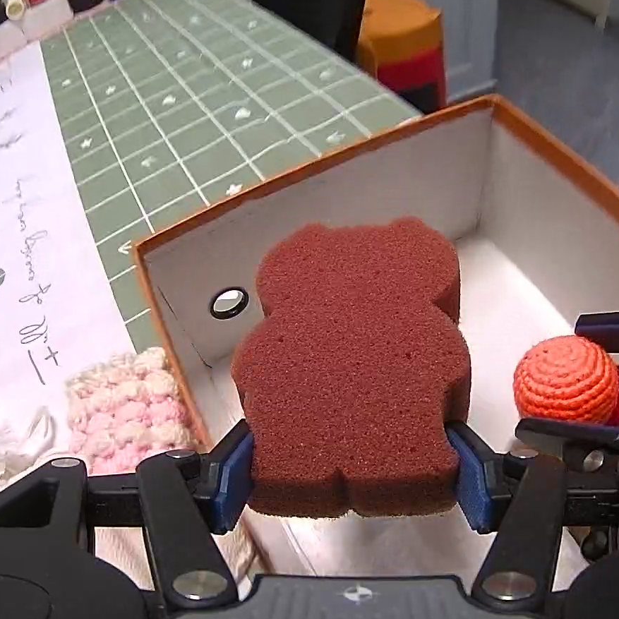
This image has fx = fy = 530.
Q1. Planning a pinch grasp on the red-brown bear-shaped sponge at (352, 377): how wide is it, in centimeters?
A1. 6.9 centimeters

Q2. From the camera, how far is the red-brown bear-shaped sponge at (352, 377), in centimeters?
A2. 14.9 centimeters

